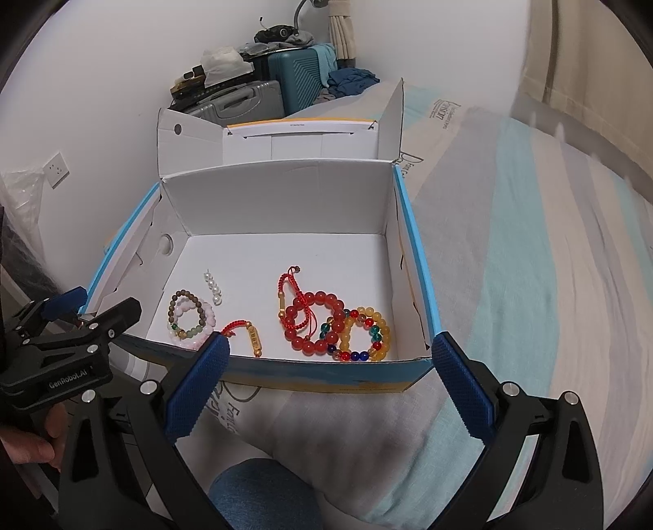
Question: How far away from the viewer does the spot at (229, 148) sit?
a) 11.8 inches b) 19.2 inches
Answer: b) 19.2 inches

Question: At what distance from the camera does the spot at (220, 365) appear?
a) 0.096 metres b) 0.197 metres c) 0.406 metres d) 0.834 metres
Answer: a) 0.096 metres

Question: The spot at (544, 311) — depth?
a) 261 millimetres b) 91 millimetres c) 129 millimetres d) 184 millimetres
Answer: a) 261 millimetres

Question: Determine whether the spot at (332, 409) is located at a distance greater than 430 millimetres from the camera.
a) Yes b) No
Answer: b) No

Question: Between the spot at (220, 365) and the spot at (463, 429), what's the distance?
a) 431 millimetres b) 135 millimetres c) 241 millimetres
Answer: c) 241 millimetres

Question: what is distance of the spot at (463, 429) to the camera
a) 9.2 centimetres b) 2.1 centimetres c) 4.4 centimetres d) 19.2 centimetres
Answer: d) 19.2 centimetres

